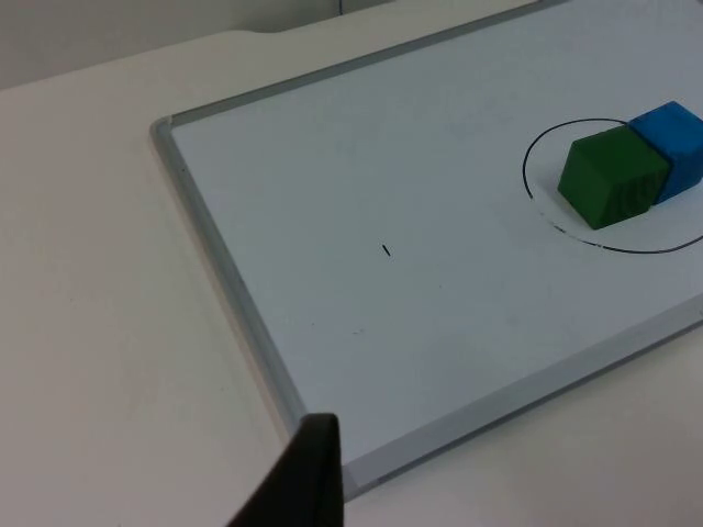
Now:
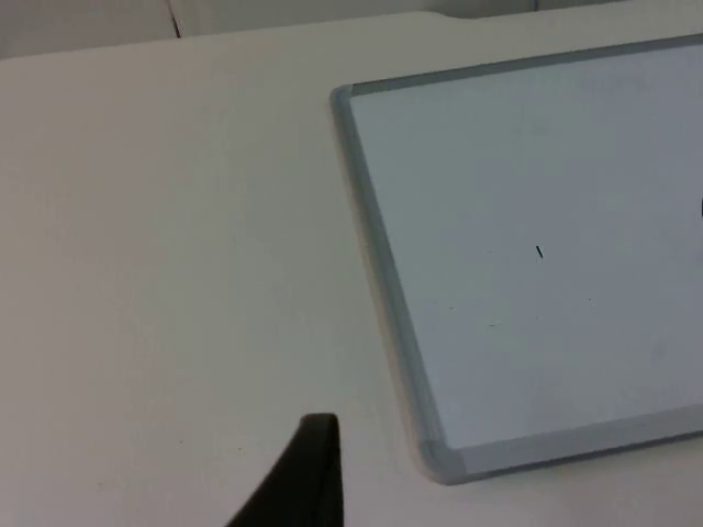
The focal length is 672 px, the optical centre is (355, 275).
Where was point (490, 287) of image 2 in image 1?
[347, 294]
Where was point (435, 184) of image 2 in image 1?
[275, 203]
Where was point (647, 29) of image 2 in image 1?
[445, 18]
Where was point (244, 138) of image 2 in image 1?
[64, 191]
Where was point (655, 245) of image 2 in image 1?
[489, 222]
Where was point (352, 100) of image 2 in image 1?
[173, 132]
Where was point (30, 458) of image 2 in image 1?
out of view
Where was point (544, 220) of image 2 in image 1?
[385, 218]
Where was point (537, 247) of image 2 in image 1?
[383, 246]
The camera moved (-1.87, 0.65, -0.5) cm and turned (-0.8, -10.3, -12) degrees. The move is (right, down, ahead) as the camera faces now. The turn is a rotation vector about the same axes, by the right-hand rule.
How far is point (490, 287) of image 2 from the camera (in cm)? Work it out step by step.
Same point in image 1: (347, 294)
Lens distortion: small
Corrected for the turn = (347, 294) rotated by (0.8, 10.3, 12) degrees = (465, 295)
Shift in x = 465 - 490 = -25 px
Pixels from centre = 465 - 355 = 110 px
Depth = (focal length * move right - pixels from centre * move ahead) / shift = (672 * (-1.87) - 110 * (-0.5)) / (-25) = (-1256.64 - (-55)) / (-25) = -1201.64 / (-25) = 48.1 cm
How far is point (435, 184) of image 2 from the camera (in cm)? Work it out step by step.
Same point in image 1: (275, 203)
Lens distortion: small
Corrected for the turn = (275, 203) rotated by (0.8, 10.3, 12) degrees = (413, 191)
Shift in x = 413 - 435 = -22 px
Pixels from centre = 413 - 355 = 58 px
Depth = (focal length * move right - pixels from centre * move ahead) / shift = (672 * (-1.87) - 58 * (-0.5)) / (-22) = (-1256.64 - (-29)) / (-22) = -1227.64 / (-22) = 55.8 cm
